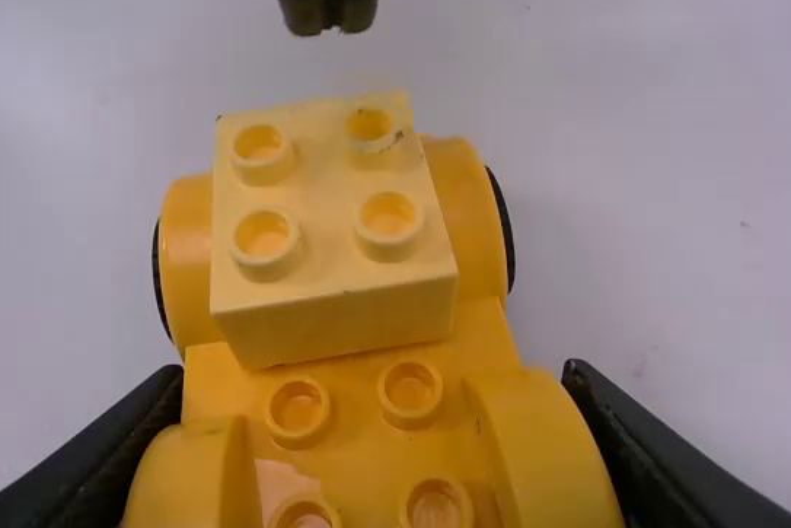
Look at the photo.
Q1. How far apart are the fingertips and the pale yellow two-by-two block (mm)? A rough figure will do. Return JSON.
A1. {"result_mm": 32}

